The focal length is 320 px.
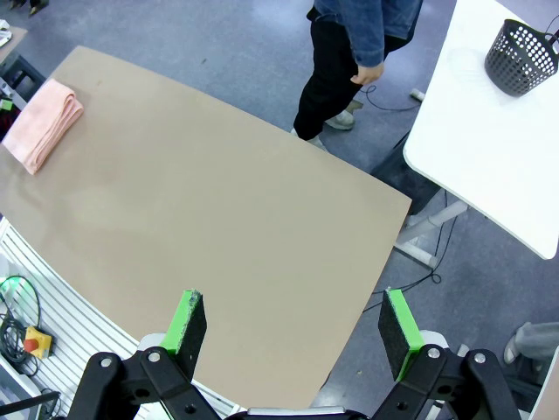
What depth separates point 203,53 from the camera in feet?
6.24

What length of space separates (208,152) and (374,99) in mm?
1502

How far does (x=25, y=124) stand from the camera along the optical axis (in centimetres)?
71.1

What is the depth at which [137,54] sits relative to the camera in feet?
6.26

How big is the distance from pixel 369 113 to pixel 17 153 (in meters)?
1.83

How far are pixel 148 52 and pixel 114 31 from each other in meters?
0.52

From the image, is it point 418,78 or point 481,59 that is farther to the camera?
point 418,78

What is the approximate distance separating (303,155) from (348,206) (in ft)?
0.53

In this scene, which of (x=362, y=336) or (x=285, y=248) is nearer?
(x=285, y=248)

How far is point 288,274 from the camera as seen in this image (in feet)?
2.19

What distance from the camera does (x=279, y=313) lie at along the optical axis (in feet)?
2.11

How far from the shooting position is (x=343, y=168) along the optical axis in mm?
739

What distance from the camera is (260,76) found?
1.85m

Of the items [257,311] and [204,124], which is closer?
[257,311]

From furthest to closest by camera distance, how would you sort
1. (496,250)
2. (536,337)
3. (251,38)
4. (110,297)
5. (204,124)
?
(251,38) → (496,250) → (536,337) → (204,124) → (110,297)

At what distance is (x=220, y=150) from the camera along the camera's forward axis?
2.427ft

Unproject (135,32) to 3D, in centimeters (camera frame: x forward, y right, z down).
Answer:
(197.7, -112.3, -141.8)

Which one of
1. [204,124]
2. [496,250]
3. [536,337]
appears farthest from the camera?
[496,250]

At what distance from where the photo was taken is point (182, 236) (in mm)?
682

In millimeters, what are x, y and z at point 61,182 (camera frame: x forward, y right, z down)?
(708, -593, -91)

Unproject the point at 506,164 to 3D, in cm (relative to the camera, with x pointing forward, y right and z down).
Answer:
(76.7, 67.3, -15.6)

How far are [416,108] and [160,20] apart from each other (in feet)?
6.61

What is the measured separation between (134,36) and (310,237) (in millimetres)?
2247
